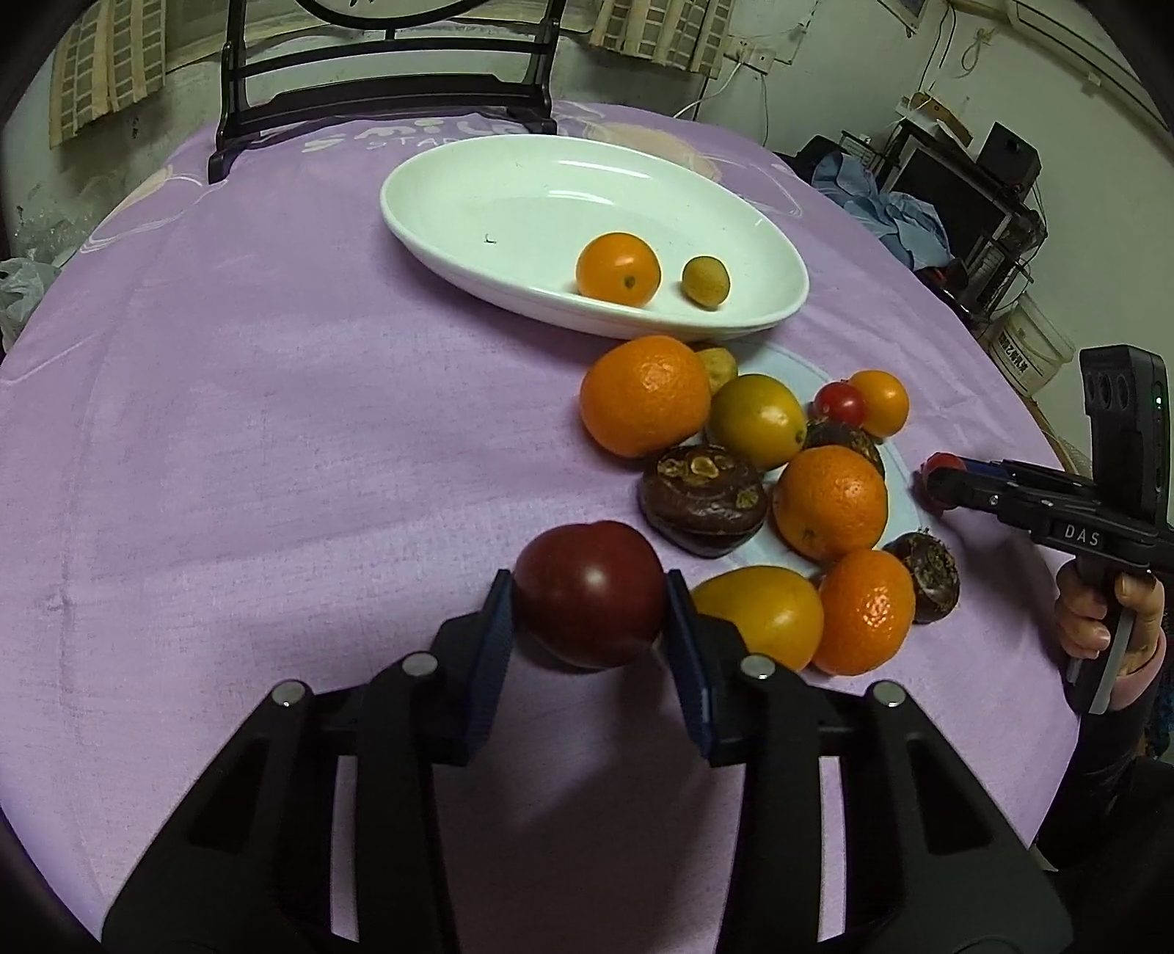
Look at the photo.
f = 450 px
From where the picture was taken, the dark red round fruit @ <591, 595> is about 9.5 cm away.
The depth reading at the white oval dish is 23.6 cm.
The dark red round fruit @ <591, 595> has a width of 3.6 cm.
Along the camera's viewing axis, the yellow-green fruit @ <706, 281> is 21.8 cm out.
